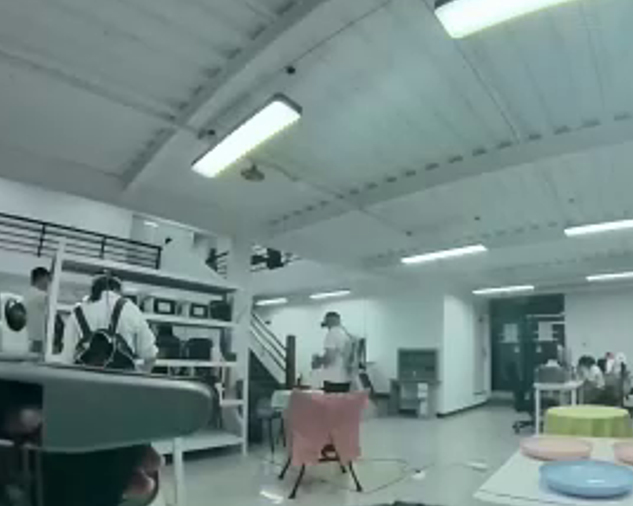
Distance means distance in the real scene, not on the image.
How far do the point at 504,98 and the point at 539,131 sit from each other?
1.736 feet

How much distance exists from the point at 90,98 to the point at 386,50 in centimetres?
221.5

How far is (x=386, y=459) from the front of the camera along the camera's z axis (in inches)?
133.49

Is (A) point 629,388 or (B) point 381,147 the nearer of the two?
(B) point 381,147

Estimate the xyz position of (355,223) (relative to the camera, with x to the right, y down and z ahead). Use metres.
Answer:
(0.517, -0.407, 4.863)

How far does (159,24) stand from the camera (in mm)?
2002

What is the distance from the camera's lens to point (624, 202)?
3.268m

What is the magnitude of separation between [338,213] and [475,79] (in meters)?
2.264

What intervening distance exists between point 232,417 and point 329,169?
303.1 centimetres

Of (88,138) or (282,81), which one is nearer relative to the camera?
(282,81)

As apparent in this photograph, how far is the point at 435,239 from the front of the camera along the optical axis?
17.520 ft

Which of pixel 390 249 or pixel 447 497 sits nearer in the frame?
pixel 447 497

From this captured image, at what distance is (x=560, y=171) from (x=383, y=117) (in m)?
1.866

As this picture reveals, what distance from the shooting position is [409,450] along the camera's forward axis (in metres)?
3.686

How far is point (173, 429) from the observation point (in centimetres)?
14.3

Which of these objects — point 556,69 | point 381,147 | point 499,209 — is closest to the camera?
point 556,69

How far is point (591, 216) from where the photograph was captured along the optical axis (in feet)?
12.483

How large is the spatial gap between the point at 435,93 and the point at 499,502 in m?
2.527

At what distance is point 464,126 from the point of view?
2693mm

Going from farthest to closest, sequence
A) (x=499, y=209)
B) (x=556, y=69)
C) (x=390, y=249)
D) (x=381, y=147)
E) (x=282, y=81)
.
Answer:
(x=390, y=249), (x=499, y=209), (x=381, y=147), (x=282, y=81), (x=556, y=69)

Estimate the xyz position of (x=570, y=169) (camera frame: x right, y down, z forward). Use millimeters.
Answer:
(2386, -916, 2937)

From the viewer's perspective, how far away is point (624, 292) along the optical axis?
4.774 meters

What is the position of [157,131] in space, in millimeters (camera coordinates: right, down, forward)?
(-1397, -1080, 3110)
